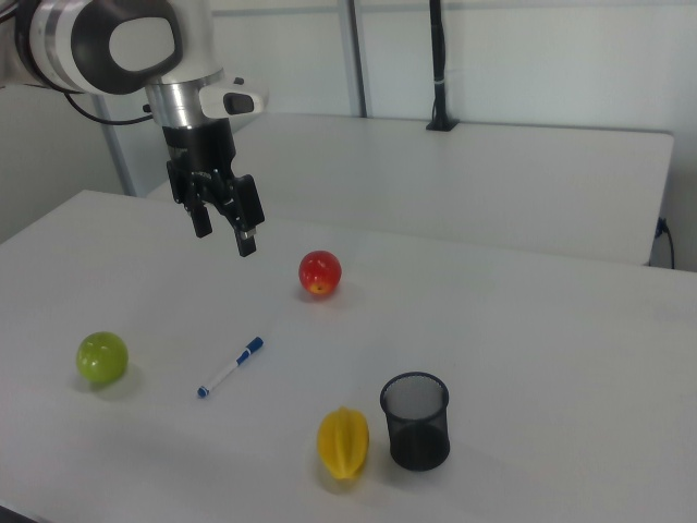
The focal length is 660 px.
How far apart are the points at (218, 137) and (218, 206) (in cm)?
8.1
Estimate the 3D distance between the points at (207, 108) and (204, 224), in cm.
19.4
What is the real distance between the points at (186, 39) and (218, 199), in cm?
18.3
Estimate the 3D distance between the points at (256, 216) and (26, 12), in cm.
30.8
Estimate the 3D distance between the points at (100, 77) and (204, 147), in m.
0.149
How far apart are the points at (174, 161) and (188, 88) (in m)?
0.096
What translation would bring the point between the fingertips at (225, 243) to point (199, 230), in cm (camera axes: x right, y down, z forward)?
-3.7, -1.7, 1.9
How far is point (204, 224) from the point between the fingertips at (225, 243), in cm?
4.6
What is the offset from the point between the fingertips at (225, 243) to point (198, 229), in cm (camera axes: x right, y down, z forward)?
-3.8, -1.9, 1.7
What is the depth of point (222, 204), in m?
0.775
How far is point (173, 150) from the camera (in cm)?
74.8
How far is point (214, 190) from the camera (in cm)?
77.7
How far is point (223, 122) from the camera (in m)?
0.751
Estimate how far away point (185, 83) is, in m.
0.695
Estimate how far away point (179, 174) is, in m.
0.826
